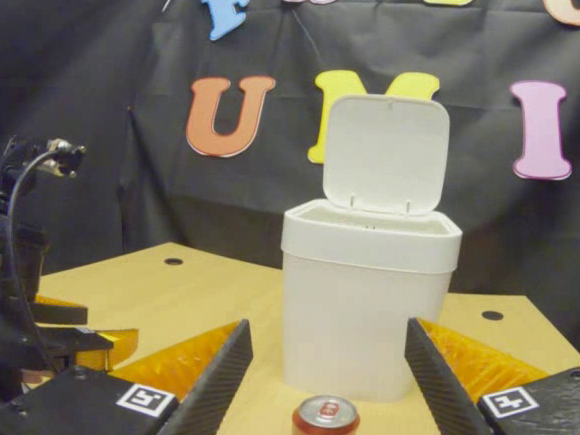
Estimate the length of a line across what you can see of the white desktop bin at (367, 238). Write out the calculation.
Actual size ≈ 19.3 cm
Edge pixels: (282, 238), (457, 256)
Size in pixels = √((457 - 282)² + (256 - 238)²) = 176 px
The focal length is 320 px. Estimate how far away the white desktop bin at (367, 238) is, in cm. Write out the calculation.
Distance = focal length · actual size / size in pixels = 320 · 19.3 / 176 = 35.1 cm
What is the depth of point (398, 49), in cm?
85.6
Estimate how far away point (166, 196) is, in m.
1.00
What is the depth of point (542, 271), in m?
0.72
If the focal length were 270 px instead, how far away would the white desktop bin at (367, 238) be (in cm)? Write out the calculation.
Distance = focal length · actual size / size in pixels = 270 · 19.3 / 176 = 29.6 cm
